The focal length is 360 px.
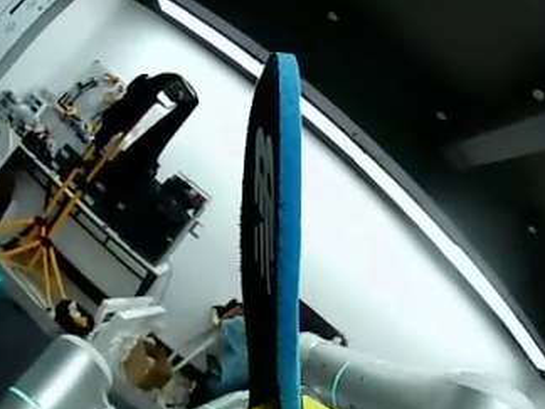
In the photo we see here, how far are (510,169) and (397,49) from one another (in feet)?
4.732

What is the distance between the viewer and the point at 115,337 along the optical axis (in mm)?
2152

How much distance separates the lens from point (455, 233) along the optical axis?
9.714 feet

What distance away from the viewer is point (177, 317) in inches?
113.19

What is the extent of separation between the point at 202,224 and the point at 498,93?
2.609 m

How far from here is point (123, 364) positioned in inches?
87.94

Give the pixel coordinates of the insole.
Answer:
(271, 271)

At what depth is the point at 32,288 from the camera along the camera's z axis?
216.2cm

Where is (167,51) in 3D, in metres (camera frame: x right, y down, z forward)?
(-1.037, -1.542, 3.197)

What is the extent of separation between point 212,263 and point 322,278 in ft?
3.201

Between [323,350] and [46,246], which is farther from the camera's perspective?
[46,246]

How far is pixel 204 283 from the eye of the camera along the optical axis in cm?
294.7

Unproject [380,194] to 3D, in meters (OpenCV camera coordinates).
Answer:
(1.030, -0.114, 3.299)

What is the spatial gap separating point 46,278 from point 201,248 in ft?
4.344

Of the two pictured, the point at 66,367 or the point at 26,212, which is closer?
the point at 66,367

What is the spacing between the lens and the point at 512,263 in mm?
3013

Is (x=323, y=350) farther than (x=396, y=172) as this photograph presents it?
No

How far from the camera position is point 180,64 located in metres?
3.196
